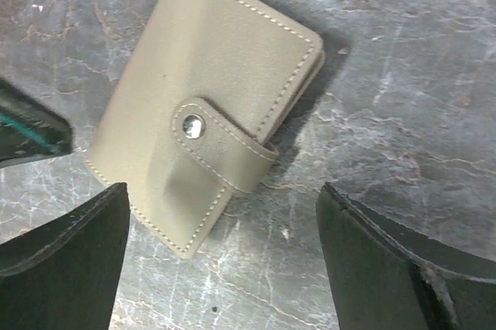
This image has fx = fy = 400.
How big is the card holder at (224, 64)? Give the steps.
True size: about 10.5 cm
Edges: (145, 224), (255, 0)
Size in the image = sqrt((255 - 145)^2 + (224 - 0)^2) = 250 px
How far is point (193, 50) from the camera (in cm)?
15.9
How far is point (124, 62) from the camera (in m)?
0.199
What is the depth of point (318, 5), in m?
0.153
